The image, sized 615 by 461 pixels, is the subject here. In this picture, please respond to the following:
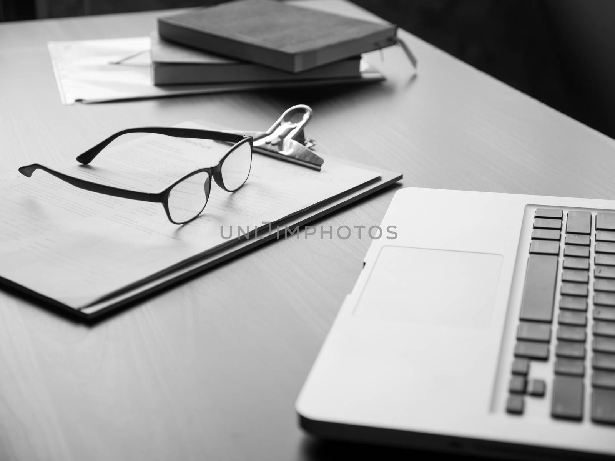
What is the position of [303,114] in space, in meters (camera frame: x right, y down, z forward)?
(-0.01, -0.15, 0.86)

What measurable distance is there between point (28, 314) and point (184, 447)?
0.18m

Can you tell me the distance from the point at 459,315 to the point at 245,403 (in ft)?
0.50

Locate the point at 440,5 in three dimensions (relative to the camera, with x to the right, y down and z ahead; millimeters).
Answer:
(538, -910, 2658)

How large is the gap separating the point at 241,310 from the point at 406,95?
62 cm

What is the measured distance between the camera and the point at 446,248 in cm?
53

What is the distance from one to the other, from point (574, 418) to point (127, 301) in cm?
31

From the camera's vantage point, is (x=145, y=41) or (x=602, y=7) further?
(x=602, y=7)

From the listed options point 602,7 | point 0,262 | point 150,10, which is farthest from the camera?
point 150,10

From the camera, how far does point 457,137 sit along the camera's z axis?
0.84 meters

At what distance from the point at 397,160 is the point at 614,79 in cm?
99

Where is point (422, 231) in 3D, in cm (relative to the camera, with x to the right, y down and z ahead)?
(10, 0, 56)

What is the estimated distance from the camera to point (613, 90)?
1.52m

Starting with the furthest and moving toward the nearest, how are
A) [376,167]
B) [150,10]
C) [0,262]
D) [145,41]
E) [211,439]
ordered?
[150,10]
[145,41]
[376,167]
[0,262]
[211,439]

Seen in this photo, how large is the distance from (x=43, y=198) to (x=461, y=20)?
2396 mm

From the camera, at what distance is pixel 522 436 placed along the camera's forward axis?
0.33m

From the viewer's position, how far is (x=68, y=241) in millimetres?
544

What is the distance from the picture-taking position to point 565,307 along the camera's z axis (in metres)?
0.43

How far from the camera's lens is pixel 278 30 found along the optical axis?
3.48ft

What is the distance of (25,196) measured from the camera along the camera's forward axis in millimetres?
623

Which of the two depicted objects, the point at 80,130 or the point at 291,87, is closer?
the point at 80,130

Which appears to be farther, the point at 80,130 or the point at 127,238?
the point at 80,130

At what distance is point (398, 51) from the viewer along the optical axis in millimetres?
1247
